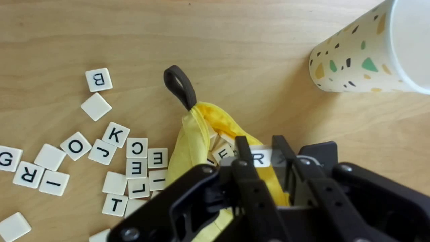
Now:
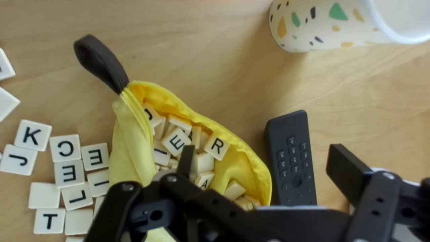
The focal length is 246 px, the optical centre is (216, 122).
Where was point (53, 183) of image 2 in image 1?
[124, 174]
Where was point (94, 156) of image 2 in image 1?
[156, 157]
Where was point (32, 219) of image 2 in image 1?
[102, 201]
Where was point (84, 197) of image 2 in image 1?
[143, 190]
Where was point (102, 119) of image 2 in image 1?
[167, 129]
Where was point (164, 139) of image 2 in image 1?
[214, 151]
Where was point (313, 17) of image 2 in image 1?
[348, 66]
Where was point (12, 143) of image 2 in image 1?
[101, 138]
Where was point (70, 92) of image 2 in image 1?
[147, 104]
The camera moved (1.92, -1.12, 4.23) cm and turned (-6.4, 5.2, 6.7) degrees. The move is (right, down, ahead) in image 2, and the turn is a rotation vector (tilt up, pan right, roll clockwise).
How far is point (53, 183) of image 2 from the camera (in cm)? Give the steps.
In image 1: (124, 174)
Lens distortion: small
Corrected for the turn = (124, 174) rotated by (6.4, -5.2, -6.7) degrees = (105, 159)
Disparity in x = 105 − 53 = 52 px
Pixels from centre = 105 − 216 = -111 px
Depth = (focal length × move right − pixels from centre × move ahead) ÷ disparity = (246 × 1.92 − (-111) × 4.23) ÷ 52 = (472.32 − (-469.53)) ÷ 52 = 941.85 ÷ 52 = 18.1 cm
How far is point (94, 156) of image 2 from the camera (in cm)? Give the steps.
In image 1: (156, 157)
Lens distortion: small
Corrected for the turn = (156, 157) rotated by (6.4, -5.2, -6.7) degrees = (136, 138)
Disparity in x = 136 − 94 = 42 px
Pixels from centre = 136 − 216 = -80 px
Depth = (focal length × move right − pixels from centre × move ahead) ÷ disparity = (246 × 1.92 − (-80) × 4.23) ÷ 42 = (472.32 − (-338.4)) ÷ 42 = 810.72 ÷ 42 = 19.3 cm
